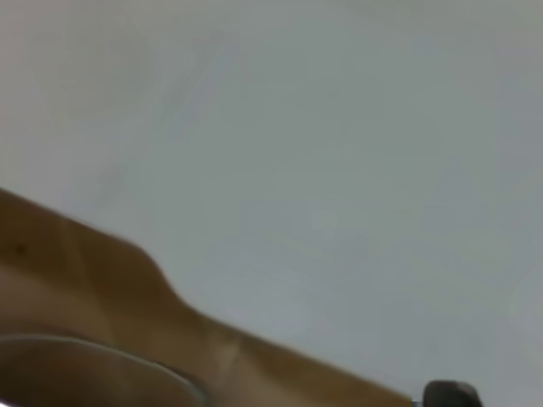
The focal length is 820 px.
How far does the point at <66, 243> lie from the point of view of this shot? roughly 50.9 centimeters
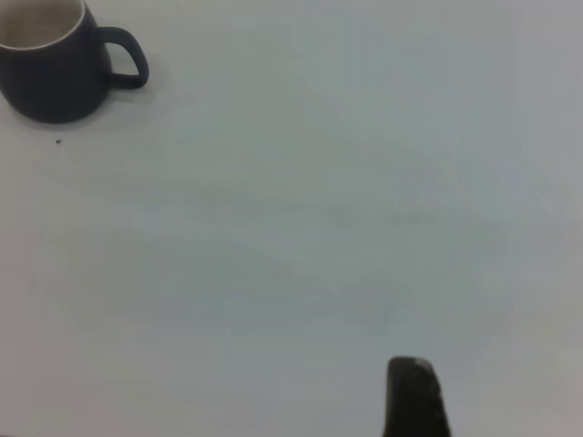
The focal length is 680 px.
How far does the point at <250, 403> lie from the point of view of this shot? roughly 46.5 centimeters
